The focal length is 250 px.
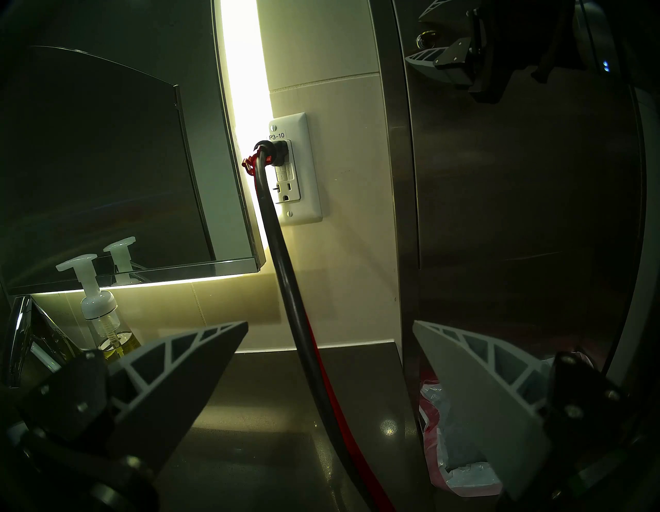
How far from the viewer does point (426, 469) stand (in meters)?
0.181

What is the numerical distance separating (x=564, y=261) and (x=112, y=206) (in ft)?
1.945

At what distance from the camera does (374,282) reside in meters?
0.322

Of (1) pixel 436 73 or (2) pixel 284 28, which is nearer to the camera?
(1) pixel 436 73

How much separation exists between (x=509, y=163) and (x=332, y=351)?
1.069 ft

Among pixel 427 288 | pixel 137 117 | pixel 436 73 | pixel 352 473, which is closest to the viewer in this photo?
pixel 352 473

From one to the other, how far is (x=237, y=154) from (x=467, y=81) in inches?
8.44

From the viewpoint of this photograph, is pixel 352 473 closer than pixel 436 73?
Yes

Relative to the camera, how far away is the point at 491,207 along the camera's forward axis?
282 millimetres

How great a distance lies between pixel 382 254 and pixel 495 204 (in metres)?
0.147

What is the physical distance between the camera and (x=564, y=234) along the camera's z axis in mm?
286

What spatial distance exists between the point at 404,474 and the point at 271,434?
135 millimetres

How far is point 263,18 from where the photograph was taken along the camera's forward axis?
0.234 meters

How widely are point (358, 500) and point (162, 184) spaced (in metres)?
0.346

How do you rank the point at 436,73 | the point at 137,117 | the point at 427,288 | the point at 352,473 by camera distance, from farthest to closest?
the point at 427,288, the point at 137,117, the point at 436,73, the point at 352,473

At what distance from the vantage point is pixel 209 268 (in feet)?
0.862

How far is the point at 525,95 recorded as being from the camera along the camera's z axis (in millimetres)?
235

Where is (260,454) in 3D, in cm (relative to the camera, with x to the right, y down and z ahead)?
(-6.7, 19.0, 21.7)

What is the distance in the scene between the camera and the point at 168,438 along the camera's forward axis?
2.44 inches

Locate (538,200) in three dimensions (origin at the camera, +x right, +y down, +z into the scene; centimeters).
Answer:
(25.8, -7.0, 27.4)

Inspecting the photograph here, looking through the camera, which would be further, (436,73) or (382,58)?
(382,58)

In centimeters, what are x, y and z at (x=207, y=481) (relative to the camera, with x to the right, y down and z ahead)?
(-11.2, 20.6, 18.8)

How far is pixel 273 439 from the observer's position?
23.2 centimetres
